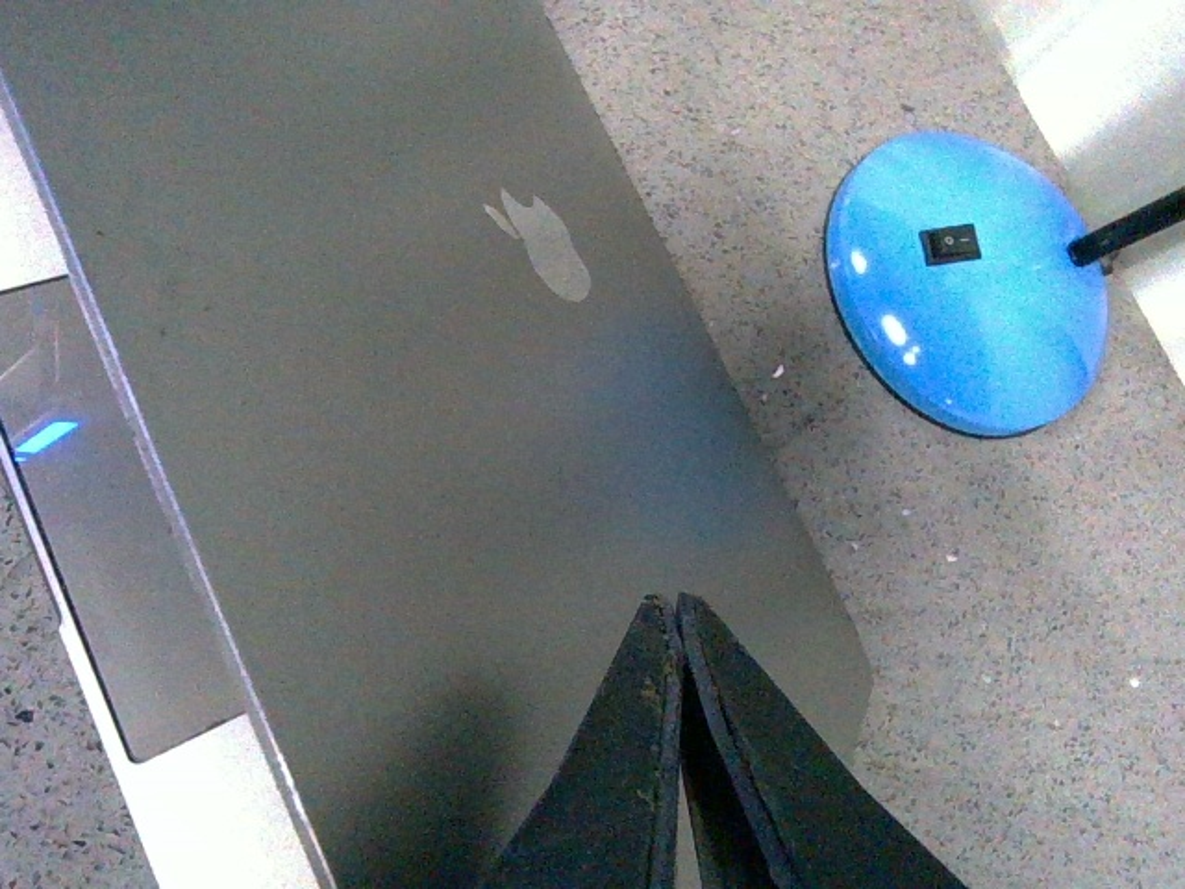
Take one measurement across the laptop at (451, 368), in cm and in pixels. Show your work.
Physical span ≈ 21.3 cm
Edges: (31, 523), (680, 285)
Span in pixels = √((680 − 31)² + (523 − 285)²) = 691 px
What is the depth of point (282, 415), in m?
0.10
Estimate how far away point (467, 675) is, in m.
0.11
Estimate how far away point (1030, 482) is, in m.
0.31
